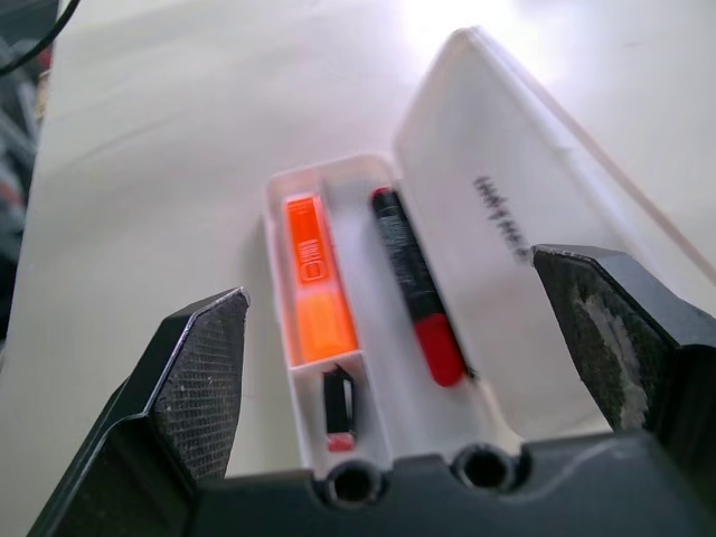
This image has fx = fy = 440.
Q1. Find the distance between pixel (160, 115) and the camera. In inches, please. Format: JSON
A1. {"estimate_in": 14}

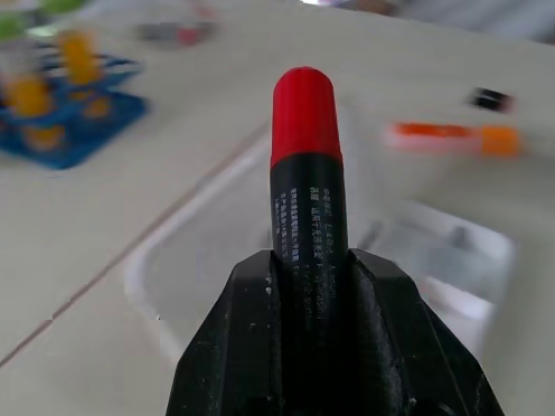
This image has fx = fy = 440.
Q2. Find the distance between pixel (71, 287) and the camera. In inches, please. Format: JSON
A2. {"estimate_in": 11}

